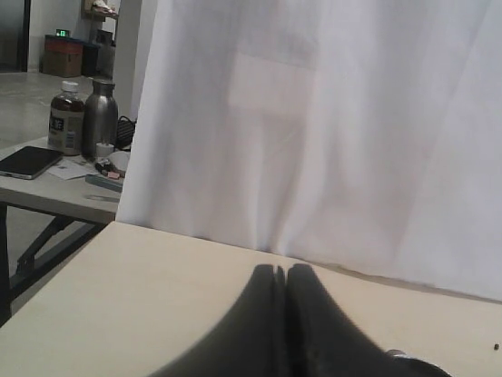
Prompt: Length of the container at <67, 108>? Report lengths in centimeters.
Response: 16.2 centimetres

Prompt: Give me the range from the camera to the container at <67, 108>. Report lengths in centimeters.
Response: 101.5 centimetres

